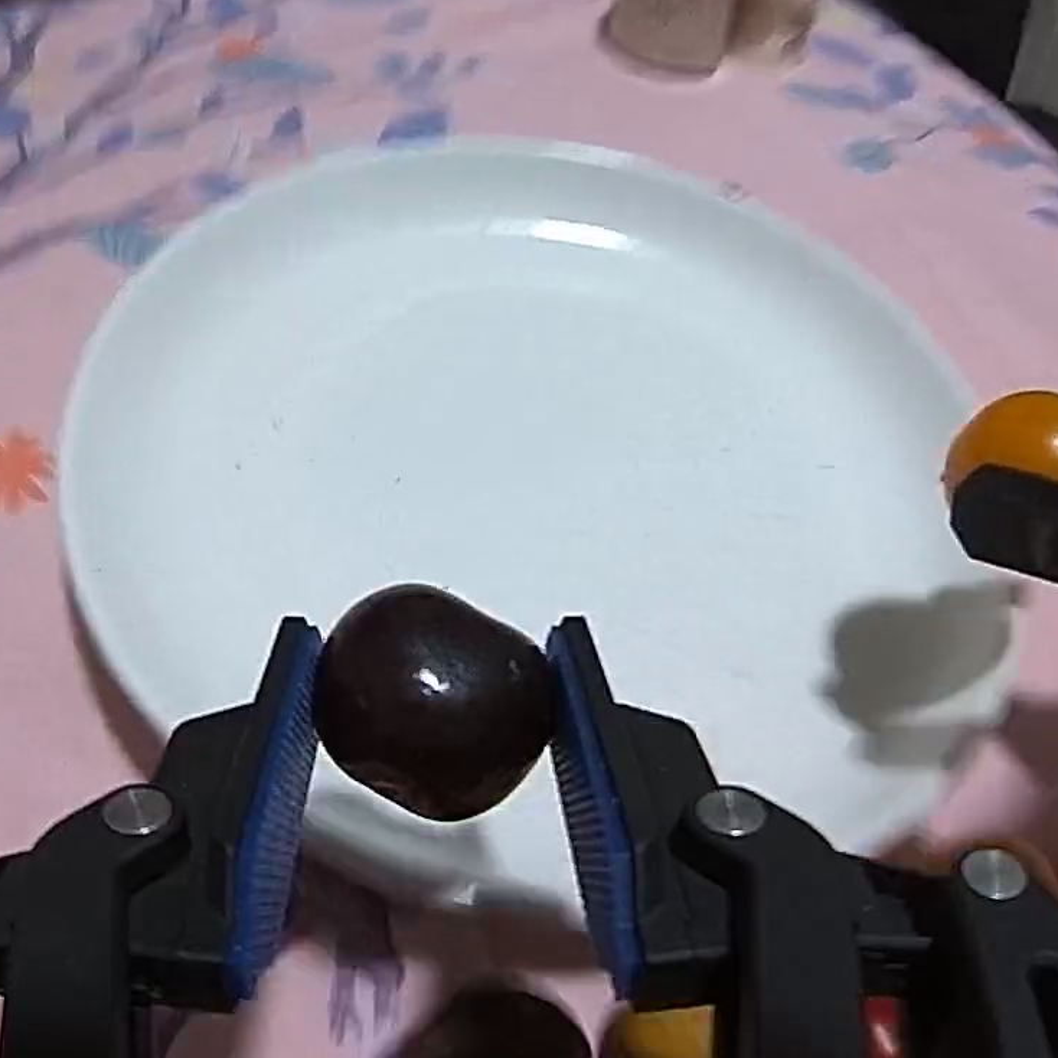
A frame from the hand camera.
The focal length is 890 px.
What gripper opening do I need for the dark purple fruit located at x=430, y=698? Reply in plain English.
Approximately 3.0 cm.

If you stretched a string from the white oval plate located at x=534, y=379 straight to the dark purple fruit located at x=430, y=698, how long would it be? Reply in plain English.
Just about 17.7 cm.

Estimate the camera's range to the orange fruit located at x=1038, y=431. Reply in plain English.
I'd say 14.5 cm.

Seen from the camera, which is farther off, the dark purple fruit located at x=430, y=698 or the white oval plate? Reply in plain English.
That would be the white oval plate.

